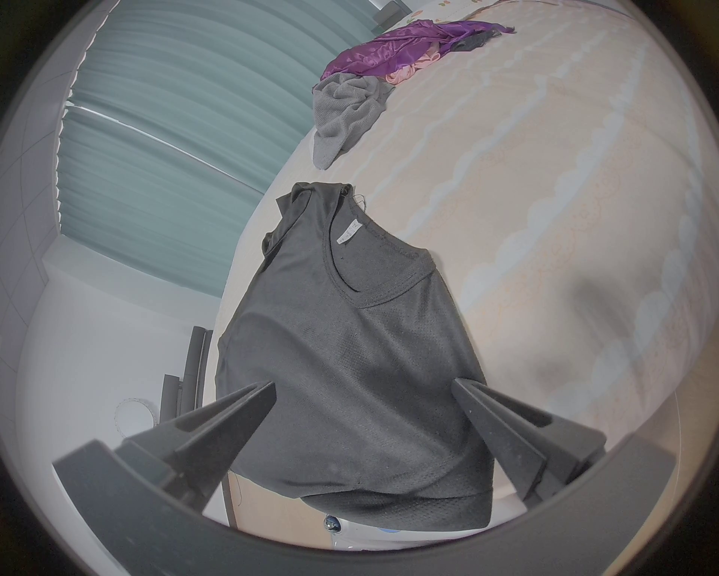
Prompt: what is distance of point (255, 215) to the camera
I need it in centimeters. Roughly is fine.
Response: ~96 cm

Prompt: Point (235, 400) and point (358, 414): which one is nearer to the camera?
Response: point (235, 400)

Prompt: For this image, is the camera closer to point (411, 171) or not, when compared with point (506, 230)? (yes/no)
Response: no

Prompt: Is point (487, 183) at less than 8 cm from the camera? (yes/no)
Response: no

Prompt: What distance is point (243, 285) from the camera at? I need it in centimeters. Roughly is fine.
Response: ~55 cm

